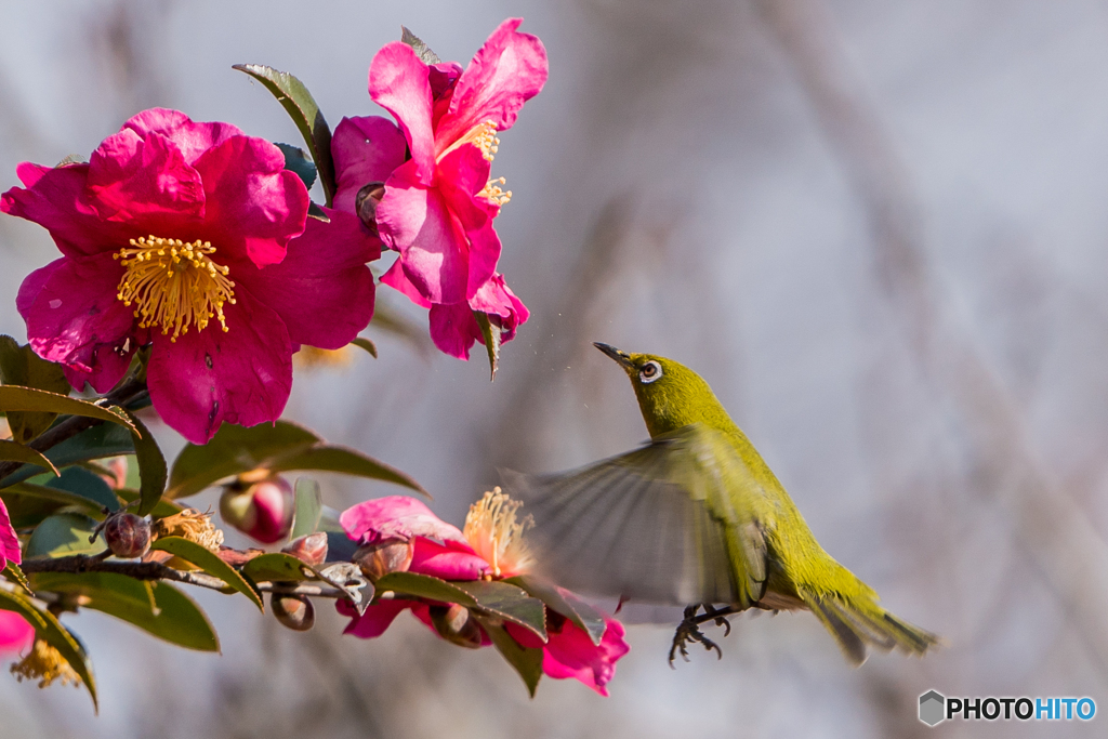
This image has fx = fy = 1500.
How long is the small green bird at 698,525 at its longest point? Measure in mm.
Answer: 128 mm
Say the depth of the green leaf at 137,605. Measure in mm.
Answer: 361 mm
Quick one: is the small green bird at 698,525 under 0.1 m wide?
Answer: yes
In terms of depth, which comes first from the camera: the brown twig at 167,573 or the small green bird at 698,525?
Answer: the brown twig
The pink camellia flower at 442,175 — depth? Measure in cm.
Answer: 33.1 cm
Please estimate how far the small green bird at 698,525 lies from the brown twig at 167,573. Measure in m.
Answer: 0.155 m
